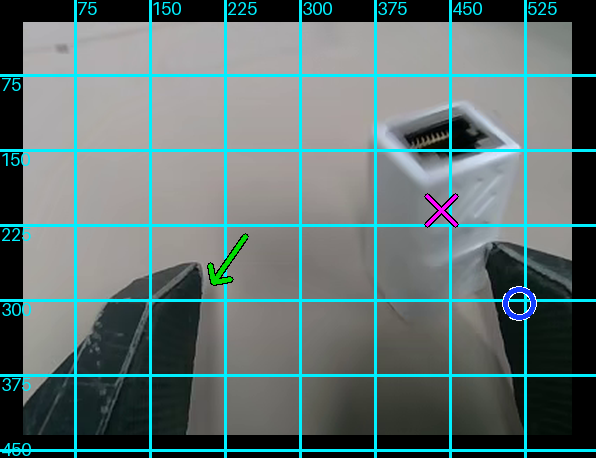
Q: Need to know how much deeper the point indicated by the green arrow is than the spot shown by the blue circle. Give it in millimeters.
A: 26
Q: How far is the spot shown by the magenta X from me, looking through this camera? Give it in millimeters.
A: 90
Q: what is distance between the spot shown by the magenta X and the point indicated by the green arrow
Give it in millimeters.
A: 50
